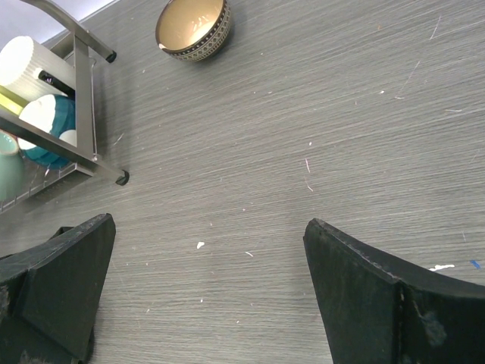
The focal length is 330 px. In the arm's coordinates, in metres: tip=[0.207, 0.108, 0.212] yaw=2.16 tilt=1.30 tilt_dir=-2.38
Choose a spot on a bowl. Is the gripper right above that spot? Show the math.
Bowl: at (195, 20)
Where the gripper would land: (320, 271)
Offset right in the picture ≈ -0.108 m
Offset up in the picture ≈ 0.320 m
Picture right, in the arm's axes = (cos(yaw), sin(yaw)) = (cos(2.16), sin(2.16)) = (-0.556, 0.831)
Picture up, in the arm's axes = (-sin(yaw), cos(yaw)) = (-0.831, -0.556)
Move = offset right × picture right + offset up × picture up = -0.108 × (-0.556, 0.831) + 0.320 × (-0.831, -0.556) = (-0.206, -0.268) m
Goal = tip + move = (0.207, 0.108) + (-0.206, -0.268) = (0.001, -0.160) m
Length of the move = √((-0.206)² + (-0.268)²) = 0.338 m
Lined up (within 0.02 m)? 0.338 ≥ 0.02, so no
